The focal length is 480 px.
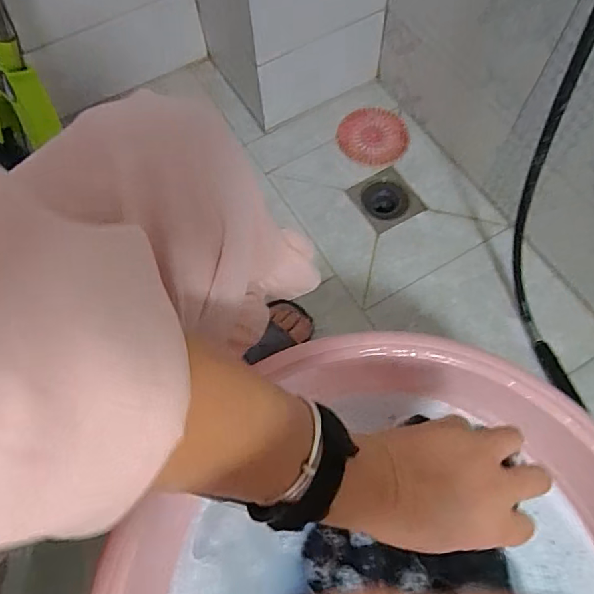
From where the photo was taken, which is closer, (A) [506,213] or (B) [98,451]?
(B) [98,451]

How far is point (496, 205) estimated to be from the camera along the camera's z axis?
0.80 meters

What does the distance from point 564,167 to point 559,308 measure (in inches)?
8.52

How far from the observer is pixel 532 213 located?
74.0 cm

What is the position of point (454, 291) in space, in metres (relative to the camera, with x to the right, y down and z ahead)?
(0.246, -0.009, 0.756)

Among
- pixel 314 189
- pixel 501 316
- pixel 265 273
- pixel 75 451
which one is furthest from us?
pixel 314 189

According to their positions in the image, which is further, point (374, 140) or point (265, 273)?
point (374, 140)

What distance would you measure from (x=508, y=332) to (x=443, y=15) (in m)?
0.48

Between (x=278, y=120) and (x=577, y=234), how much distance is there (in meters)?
0.53

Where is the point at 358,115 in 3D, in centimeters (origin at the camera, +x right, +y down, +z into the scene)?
(11.6, -34.5, 91.2)

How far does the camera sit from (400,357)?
0.45m

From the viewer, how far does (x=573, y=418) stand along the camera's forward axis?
425 mm

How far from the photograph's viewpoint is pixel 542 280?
2.486ft

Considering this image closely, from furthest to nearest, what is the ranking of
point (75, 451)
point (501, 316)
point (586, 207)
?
point (501, 316)
point (586, 207)
point (75, 451)

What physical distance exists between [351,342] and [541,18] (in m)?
0.46

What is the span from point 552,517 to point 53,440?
0.48m

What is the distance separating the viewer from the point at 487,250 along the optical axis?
2.581 ft

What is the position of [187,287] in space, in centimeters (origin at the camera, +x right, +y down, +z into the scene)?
(-6.8, -0.6, 30.4)

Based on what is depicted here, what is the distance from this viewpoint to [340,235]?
2.625 ft

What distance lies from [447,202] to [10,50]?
672 mm

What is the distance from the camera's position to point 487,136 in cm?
75.6

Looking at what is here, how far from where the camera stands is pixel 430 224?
808mm

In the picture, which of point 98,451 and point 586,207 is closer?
point 98,451
